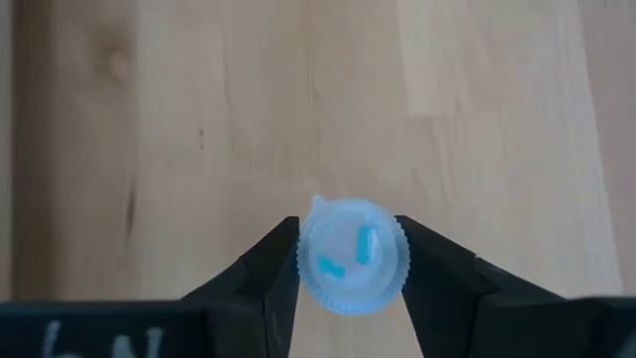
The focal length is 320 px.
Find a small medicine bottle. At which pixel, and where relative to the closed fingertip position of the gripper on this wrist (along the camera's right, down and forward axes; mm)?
[354,256], offset (-1, 2, -26)

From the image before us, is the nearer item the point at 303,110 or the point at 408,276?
the point at 408,276

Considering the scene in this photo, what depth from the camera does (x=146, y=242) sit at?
16.3 centimetres

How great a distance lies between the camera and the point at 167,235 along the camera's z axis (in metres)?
0.163

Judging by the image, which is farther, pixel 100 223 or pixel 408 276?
pixel 100 223

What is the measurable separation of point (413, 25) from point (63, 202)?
209mm

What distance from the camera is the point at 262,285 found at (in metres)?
0.062

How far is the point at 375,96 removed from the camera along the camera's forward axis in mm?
168

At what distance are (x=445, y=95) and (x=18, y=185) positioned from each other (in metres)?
0.229

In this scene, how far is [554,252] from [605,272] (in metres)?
0.026

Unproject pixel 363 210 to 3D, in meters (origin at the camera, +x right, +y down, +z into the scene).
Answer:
(0.013, 0.009, 0.089)

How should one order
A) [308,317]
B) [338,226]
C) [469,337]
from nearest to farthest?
1. [469,337]
2. [338,226]
3. [308,317]

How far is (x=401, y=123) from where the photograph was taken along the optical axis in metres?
0.166

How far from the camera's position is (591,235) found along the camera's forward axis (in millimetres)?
156

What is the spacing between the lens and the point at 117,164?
16.9 centimetres

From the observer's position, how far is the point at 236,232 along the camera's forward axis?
16.2cm

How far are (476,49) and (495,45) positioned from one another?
1.0 centimetres

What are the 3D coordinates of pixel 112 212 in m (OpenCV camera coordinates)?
(-0.106, 0.018, 0.166)
